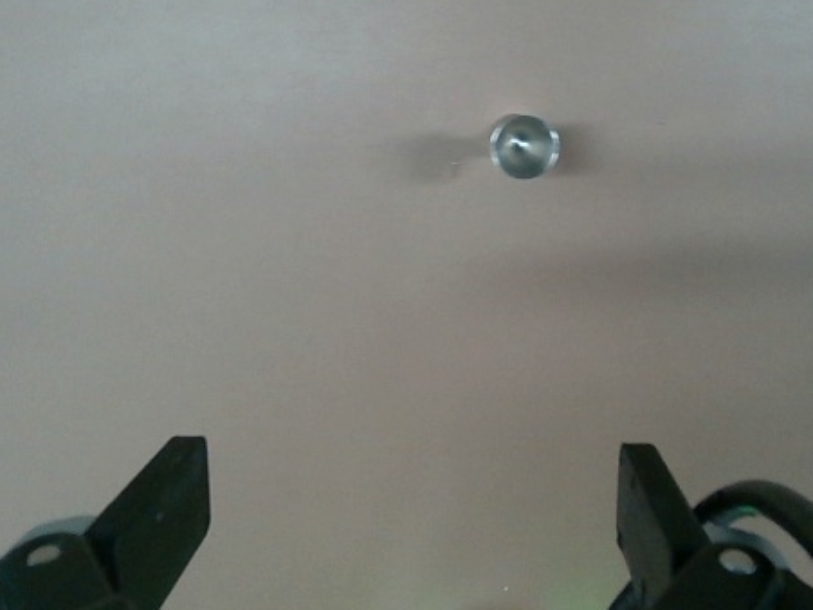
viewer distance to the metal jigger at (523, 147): 0.626 m.
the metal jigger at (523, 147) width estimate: 0.065 m.
